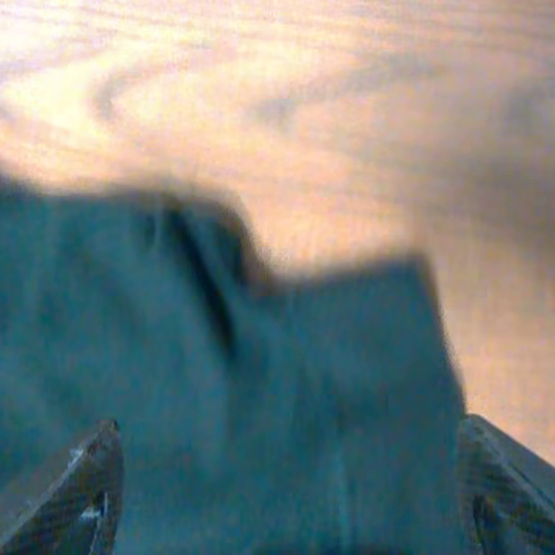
Would the hand remain short of the fabric at (17, 315) following a 0.4m forward move along its axis? Reply YES or NO.
NO.
Sideways move to line up with the fabric at (17, 315), please. Roughly is fine. Use a full sentence.
Relative to the jaws, the side-to-side position of the fabric at (17, 315) is 0.15m left.
